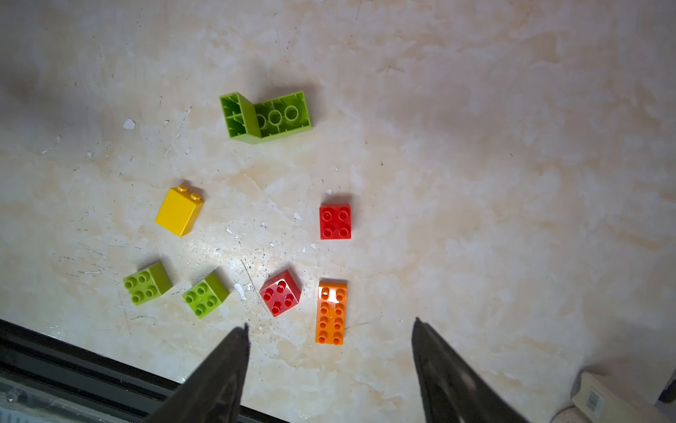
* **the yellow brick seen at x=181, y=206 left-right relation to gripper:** Left
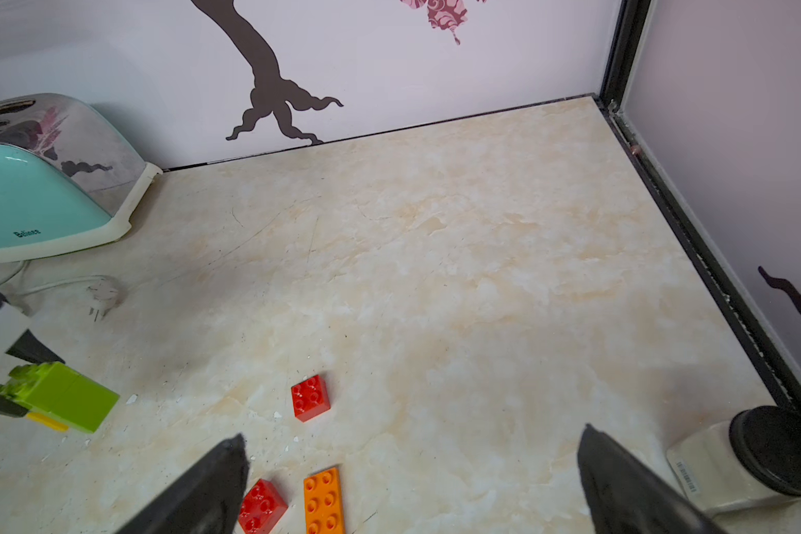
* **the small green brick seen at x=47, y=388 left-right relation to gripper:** Left
